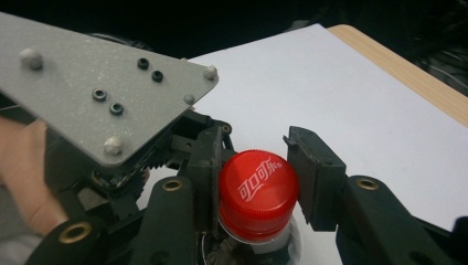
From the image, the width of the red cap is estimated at 3.2 cm.
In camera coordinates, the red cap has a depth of 9.3 cm.
